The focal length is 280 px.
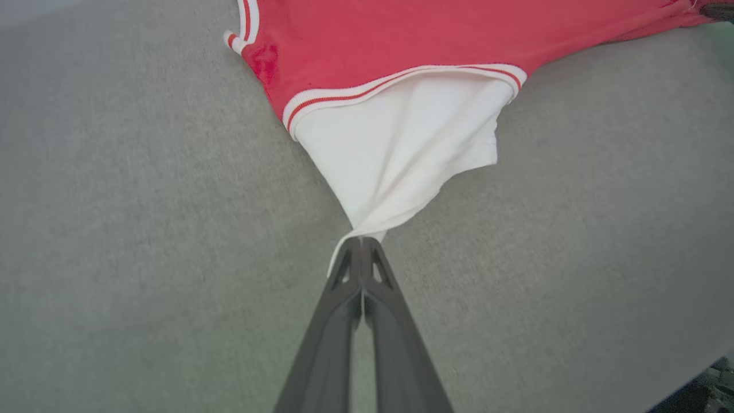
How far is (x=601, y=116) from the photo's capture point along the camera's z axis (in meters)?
0.202

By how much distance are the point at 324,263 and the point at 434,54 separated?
0.163m

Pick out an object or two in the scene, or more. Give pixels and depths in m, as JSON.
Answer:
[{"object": "white sleeve", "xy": [401, 144], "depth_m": 0.163}]

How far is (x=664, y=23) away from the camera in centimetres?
23.4

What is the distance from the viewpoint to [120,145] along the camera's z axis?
0.182 meters

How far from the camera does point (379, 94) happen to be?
0.183 meters

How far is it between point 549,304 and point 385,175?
0.433 ft

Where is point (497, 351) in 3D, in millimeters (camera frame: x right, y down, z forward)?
(78, 92, 165)

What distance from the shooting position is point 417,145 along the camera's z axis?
0.530 ft

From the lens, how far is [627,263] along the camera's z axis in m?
0.182

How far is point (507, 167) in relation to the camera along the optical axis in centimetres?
18.7

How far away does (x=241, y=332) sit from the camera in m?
0.156

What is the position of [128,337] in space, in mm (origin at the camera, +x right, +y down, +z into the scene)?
(-134, 79, 152)

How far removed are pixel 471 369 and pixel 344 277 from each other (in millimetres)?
132

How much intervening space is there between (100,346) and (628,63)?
0.418 meters
